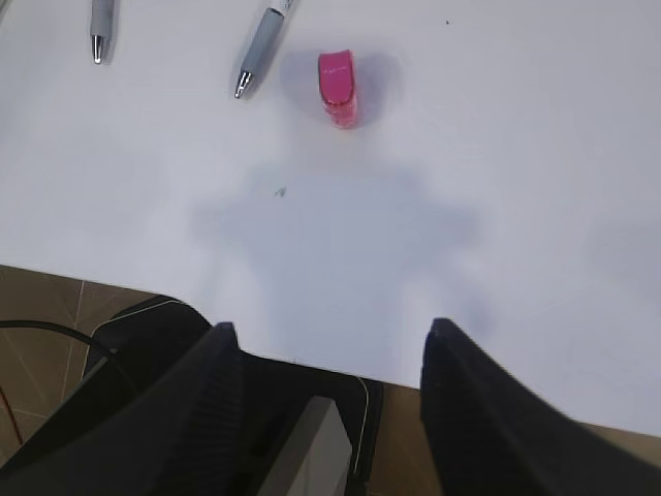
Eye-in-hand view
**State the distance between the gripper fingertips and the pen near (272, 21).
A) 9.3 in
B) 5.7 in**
A

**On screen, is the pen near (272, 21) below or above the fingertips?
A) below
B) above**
B

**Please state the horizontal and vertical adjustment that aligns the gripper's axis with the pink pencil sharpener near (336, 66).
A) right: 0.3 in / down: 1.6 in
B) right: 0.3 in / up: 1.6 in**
B

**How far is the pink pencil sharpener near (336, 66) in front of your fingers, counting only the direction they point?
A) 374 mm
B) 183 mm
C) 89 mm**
B

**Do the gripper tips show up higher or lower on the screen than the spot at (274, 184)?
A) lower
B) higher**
A

